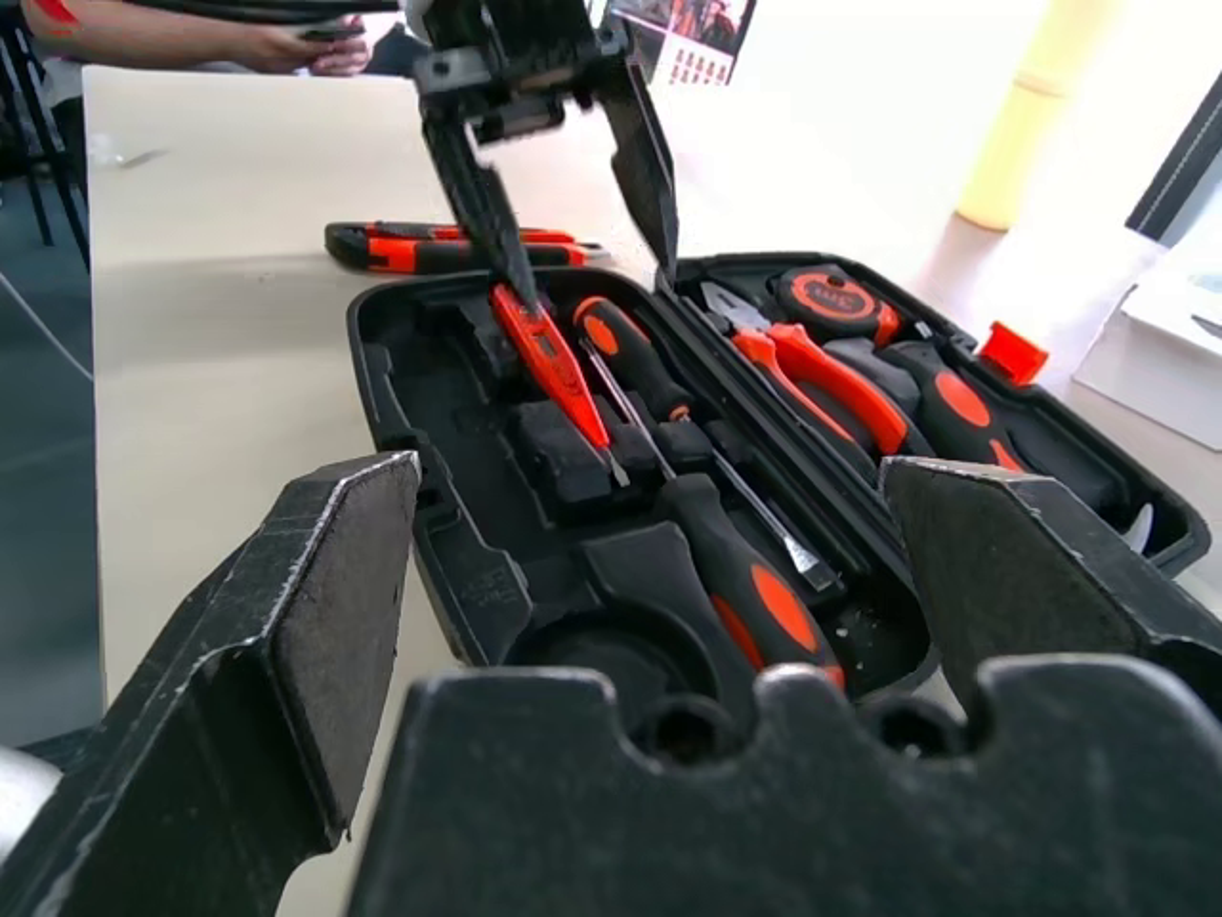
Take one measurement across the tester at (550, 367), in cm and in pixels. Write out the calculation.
Physical size ≈ 1.9 cm
Edge pixels: (532, 379), (573, 354)
Size in the image = sqrt((573 - 532)^2 + (379 - 354)^2) = 48 px
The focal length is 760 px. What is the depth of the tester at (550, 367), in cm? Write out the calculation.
Depth = focal length * physical size / size in the image = 760 * 1.9 / 48 = 30.1 cm
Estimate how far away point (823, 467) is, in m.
0.279
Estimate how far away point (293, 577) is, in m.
0.063
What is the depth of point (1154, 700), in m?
0.049
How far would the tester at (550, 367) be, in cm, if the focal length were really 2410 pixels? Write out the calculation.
Depth = focal length * physical size / size in the image = 2410 * 1.9 / 48 = 95.4 cm
